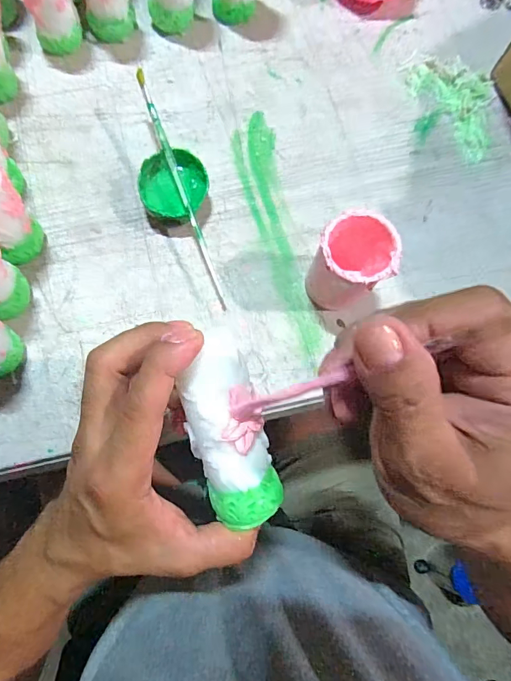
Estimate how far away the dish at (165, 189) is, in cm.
34.2
